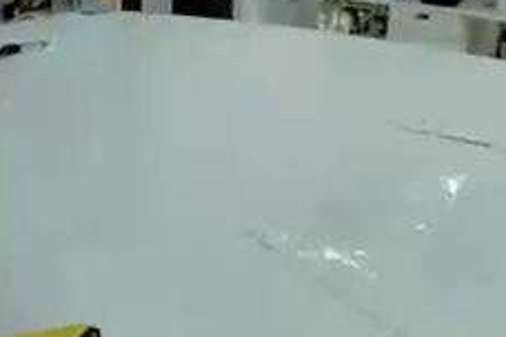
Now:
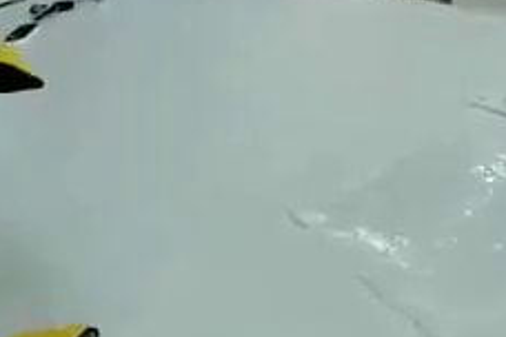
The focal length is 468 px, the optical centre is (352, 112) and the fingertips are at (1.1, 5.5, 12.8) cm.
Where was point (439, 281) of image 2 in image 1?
[405, 293]
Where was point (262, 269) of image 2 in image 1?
[233, 288]
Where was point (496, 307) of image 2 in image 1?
[464, 311]
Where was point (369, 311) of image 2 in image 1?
[342, 322]
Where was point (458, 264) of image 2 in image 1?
[422, 277]
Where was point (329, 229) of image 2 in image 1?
[293, 249]
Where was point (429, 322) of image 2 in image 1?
[400, 333]
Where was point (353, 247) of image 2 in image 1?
[320, 265]
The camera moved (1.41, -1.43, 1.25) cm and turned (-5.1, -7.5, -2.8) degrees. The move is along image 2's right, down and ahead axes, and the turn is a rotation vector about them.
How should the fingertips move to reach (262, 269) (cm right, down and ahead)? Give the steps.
Match in image 1: (233, 288)
Lens distortion: too large to triangulate
Estimated depth ≈ 29.3 cm
Right of the camera ≈ -5.9 cm
Down from the camera ≈ 10.4 cm
Offset = (right, down, depth) - fingertips = (-5.9, 10.4, 29.3) - (1.1, 5.5, 12.8) = (-7.0, 4.9, 16.5) cm
If I closed now, would that point be between the fingertips? no
